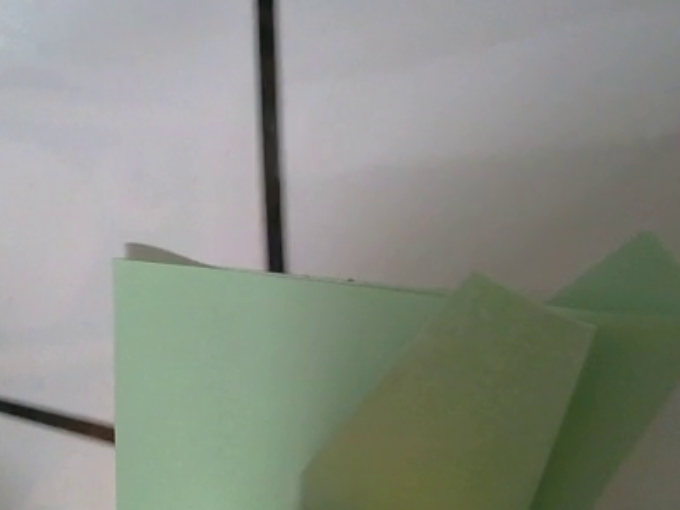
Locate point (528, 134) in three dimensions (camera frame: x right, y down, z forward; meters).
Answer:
(0.019, -0.012, 0.073)

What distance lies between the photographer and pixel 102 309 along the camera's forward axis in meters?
0.117

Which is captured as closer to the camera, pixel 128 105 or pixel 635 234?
pixel 635 234

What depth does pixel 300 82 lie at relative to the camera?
0.089 meters

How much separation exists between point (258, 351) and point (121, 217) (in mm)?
36

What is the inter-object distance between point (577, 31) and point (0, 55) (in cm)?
11.1

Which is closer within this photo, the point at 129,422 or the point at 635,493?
the point at 635,493

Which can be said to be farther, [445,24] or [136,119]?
[136,119]

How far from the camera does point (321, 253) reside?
3.50 inches

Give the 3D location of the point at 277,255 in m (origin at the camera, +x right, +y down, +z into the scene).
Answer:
(-0.009, 0.000, 0.093)

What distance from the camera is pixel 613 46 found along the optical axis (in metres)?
0.068

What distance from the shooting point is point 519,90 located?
0.073 metres

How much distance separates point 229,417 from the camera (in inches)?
4.01

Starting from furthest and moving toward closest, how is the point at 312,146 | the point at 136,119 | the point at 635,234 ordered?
the point at 136,119 > the point at 312,146 > the point at 635,234

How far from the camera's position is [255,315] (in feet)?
0.316

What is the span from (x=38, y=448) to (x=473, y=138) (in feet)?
0.362

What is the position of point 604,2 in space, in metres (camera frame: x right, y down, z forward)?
(0.025, -0.024, 0.069)

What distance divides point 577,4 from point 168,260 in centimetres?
6.7

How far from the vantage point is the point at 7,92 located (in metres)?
0.131

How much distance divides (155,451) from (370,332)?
0.051m

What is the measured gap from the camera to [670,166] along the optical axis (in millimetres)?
66

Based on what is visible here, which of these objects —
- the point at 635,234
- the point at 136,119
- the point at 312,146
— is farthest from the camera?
the point at 136,119

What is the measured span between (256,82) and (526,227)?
0.140ft
